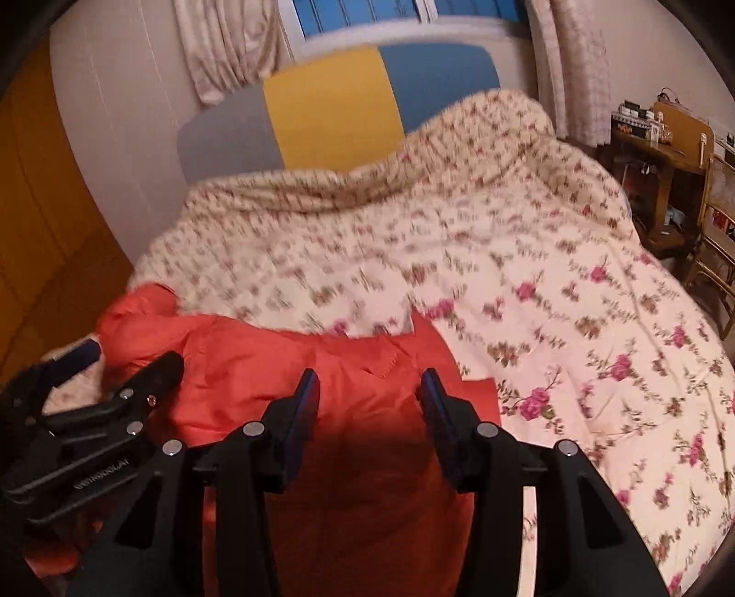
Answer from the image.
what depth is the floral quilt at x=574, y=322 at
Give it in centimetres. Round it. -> I'd say 21 centimeters.
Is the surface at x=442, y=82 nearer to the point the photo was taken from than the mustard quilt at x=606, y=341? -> No mustard quilt in view, so I can't say.
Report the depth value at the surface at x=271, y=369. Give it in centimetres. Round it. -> I'd say 14 centimeters.
